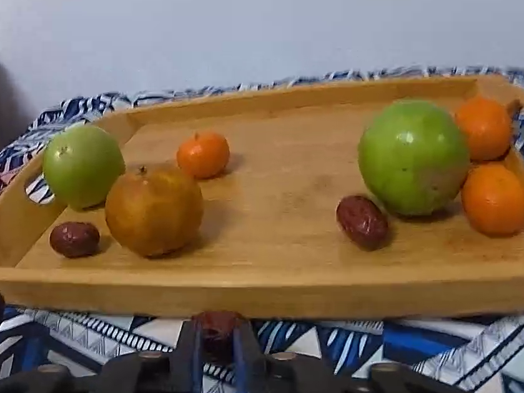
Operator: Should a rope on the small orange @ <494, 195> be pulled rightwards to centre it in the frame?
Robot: no
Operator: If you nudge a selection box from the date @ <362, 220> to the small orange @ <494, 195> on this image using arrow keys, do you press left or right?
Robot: right
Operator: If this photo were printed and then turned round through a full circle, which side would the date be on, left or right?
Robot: right
